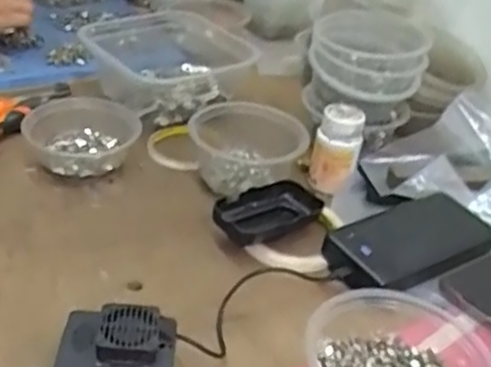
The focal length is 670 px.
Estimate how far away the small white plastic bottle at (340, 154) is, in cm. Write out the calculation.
Edges: (347, 104), (325, 194)
Physical size ≈ 9.2 cm
Size in the image = sqrt((347 - 325)^2 + (194 - 104)^2) = 93 px
Distance from the camera = focal length * physical size / size in the image = 670 * 9.2 / 93 = 66.3 cm
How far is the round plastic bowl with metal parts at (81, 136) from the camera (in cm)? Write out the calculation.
Edges: (20, 131), (142, 131)
Physical size ≈ 12.5 cm
Size in the image = 142 - 20 = 122 px
Distance from the camera = focal length * physical size / size in the image = 670 * 12.5 / 122 = 68.6 cm
